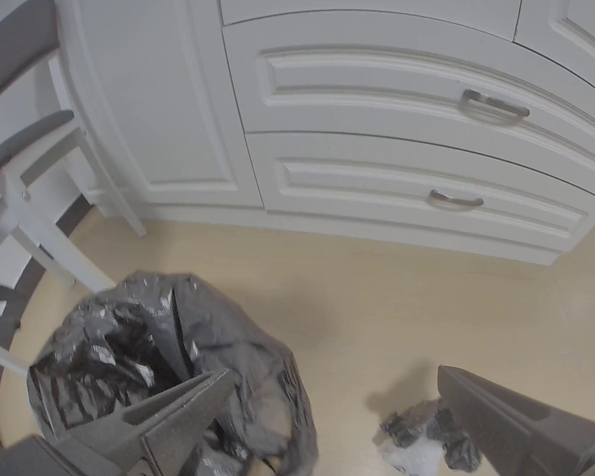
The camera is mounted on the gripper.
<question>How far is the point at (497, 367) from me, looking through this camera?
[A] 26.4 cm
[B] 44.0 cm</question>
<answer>A</answer>
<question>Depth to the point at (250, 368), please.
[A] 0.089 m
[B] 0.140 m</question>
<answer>B</answer>
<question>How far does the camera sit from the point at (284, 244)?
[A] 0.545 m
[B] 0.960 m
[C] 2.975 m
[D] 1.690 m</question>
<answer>A</answer>
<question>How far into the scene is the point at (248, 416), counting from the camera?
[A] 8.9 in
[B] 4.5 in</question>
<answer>B</answer>
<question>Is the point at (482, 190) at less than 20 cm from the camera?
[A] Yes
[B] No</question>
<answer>B</answer>
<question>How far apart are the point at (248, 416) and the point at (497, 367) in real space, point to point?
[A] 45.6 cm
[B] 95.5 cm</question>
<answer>A</answer>
